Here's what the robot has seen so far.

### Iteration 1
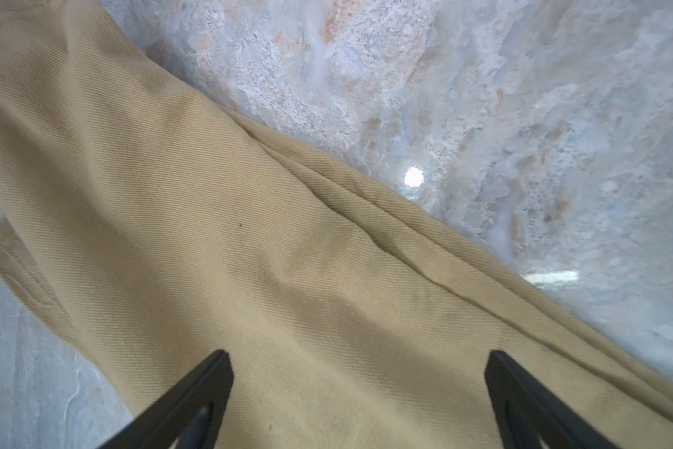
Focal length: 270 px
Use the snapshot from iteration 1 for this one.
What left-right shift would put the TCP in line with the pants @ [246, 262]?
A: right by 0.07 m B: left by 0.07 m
B
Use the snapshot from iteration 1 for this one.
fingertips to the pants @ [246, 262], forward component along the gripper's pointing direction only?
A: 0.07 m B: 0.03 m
A

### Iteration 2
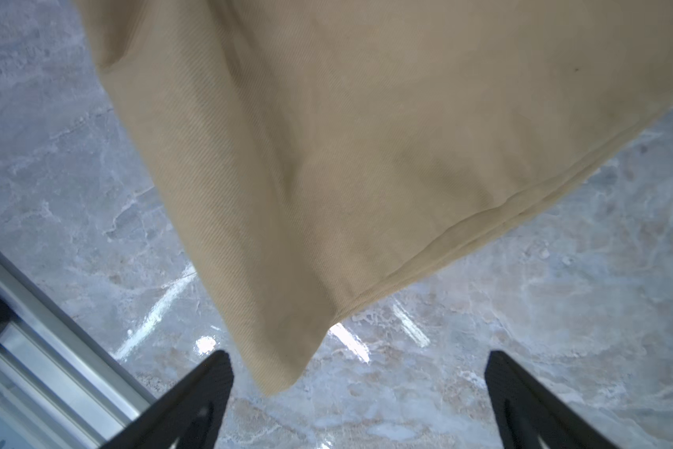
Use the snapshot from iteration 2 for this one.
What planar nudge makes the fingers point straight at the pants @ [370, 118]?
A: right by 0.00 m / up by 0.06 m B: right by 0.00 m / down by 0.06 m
A
